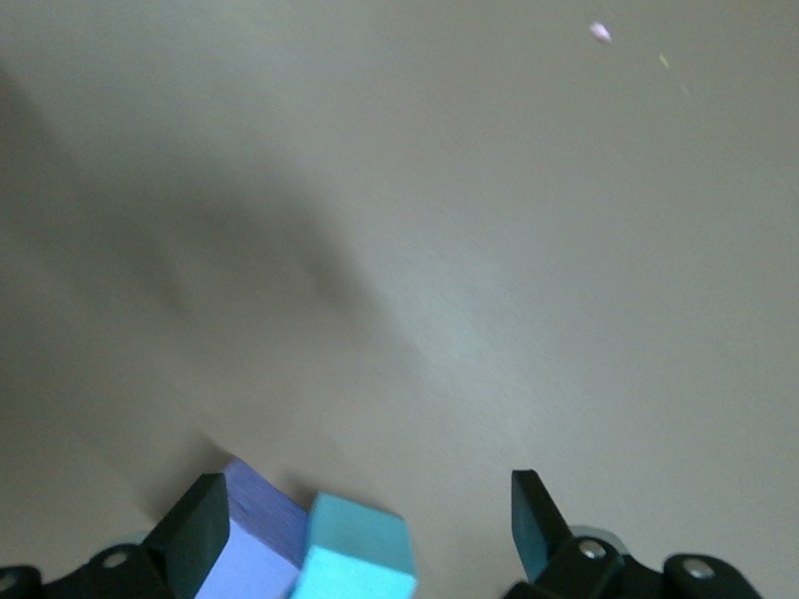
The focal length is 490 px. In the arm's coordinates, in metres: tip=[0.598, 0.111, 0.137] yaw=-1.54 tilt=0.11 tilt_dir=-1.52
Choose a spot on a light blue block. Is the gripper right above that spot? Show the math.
Light blue block: at (360, 549)
Where the gripper would land: (358, 371)
Error right in the image ≈ -0.002 m
Error up in the image ≈ -0.094 m
Image right, in the arm's axes = (cos(yaw), sin(yaw)) = (cos(-1.54), sin(-1.54)) = (0.031, -1.000)
Image up, in the arm's axes = (-sin(yaw), cos(yaw)) = (1.000, 0.031)
Move = error right × image right + error up × image up = -0.002 × (0.031, -1.000) + (-0.094) × (1.000, 0.031) = (-0.094, -0.001) m
Goal = tip + move = (0.598, 0.111) + (-0.094, -0.001) = (0.504, 0.110) m
Length of the move = √((-0.094)² + (-0.001)²) = 0.094 m
Lined up (within 0.02 m)? 0.094 ≥ 0.02, so no
